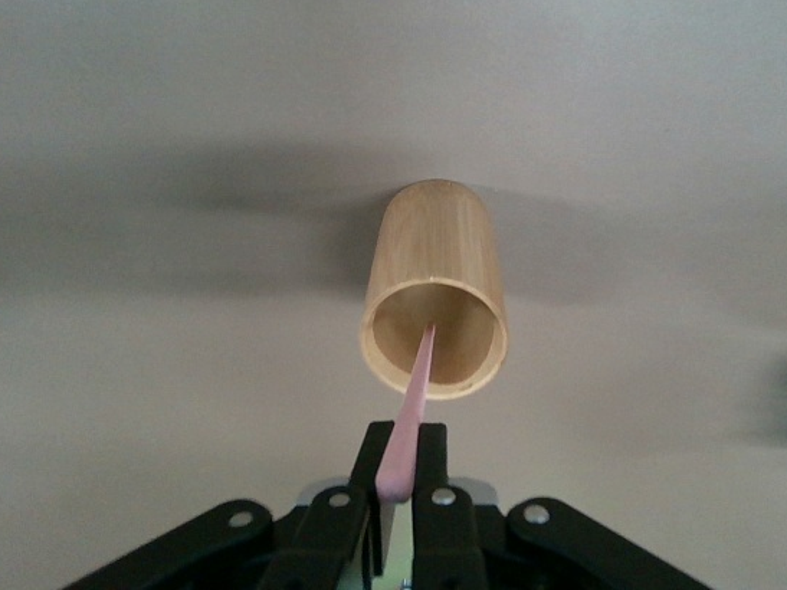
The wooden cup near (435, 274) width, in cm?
7.1 cm
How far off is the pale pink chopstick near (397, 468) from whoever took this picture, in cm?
I'd estimate 13.4 cm.
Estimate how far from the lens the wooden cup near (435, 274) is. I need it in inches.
I'd estimate 11.0 in.
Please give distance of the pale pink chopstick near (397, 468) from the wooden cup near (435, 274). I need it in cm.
Close to 15.2 cm.
